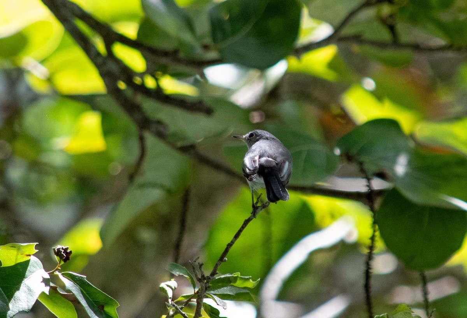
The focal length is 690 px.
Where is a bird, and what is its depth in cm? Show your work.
Position in the image: (266, 165)
Opposite edges: (255, 130), (278, 200)
Apparent span = √((278 − 255)² + (200 − 130)²) = 74 px
Real span ≈ 8.0 cm
Distance = focal length × real span ÷ apparent span = 690 × 8.0 ÷ 74 = 74.6 cm
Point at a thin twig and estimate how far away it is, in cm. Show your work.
Position in the image: (182, 224)
Opposite edges: (175, 262), (188, 185)
Apparent span = √((188 − 175)² + (262 − 185)²) = 78 px
Real span ≈ 11.8 cm
Distance = focal length × real span ÷ apparent span = 690 × 11.8 ÷ 78 = 104.4 cm
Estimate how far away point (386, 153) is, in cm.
104.0
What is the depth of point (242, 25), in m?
1.072
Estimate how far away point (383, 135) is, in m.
1.045
